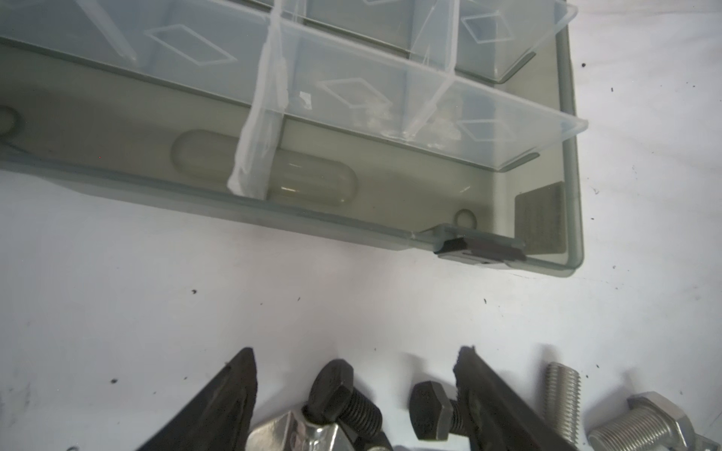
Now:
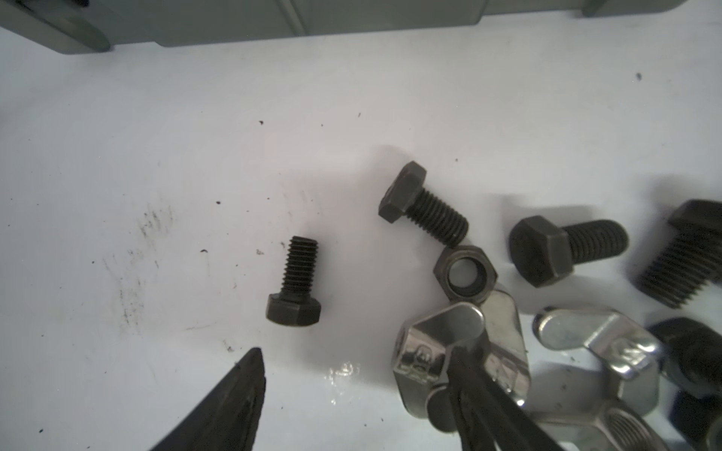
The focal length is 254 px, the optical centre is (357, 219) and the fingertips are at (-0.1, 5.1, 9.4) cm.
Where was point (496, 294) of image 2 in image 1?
out of view
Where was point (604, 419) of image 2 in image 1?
out of view
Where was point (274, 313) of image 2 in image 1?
out of view
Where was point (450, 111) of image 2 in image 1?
[374, 306]
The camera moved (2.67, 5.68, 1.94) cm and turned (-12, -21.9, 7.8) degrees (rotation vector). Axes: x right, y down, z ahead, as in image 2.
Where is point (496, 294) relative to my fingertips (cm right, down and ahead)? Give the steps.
In image 1: out of view, so can't triangulate
Estimated depth ≈ 10.3 cm
Right of the camera ≈ 5.7 cm
Down from the camera ≈ 2.9 cm
Offset = (right, down, depth) − fingertips = (5.7, 2.9, 10.3) − (-0.1, 5.1, 9.4) = (5.8, -2.2, 0.9) cm
Between the fingers? no
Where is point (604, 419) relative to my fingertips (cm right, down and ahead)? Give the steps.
In image 1: out of view, so can't triangulate
Estimated depth ≈ 8.7 cm
Right of the camera ≈ 8.6 cm
Down from the camera ≈ 6.5 cm
Offset = (right, down, depth) − fingertips = (8.6, 6.5, 8.7) − (-0.1, 5.1, 9.4) = (8.7, 1.4, -0.7) cm
Between the fingers? no
